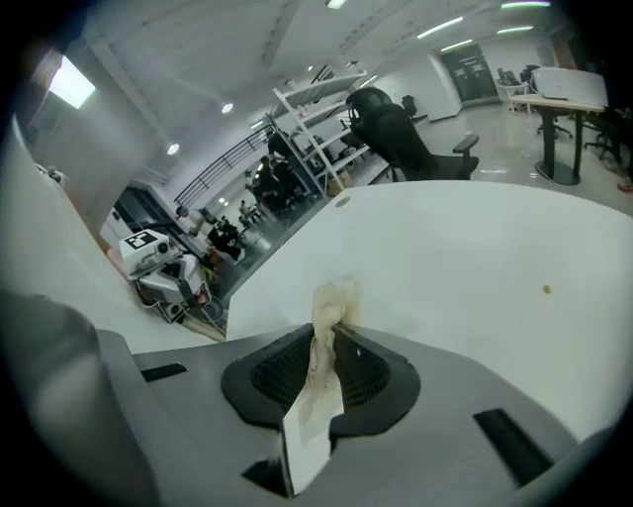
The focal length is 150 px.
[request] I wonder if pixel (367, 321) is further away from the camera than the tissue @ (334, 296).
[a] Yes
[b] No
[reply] a
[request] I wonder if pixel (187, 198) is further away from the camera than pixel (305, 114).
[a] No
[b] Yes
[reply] b
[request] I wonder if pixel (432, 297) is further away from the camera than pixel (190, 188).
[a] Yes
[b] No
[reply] b
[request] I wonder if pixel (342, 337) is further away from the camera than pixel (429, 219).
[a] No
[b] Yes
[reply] a
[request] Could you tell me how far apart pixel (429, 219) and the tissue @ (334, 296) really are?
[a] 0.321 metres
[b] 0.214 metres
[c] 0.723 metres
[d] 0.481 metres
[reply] b
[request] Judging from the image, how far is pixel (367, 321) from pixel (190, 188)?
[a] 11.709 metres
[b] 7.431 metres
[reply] b
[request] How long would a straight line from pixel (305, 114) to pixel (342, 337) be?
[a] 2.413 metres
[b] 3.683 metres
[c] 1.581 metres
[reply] a
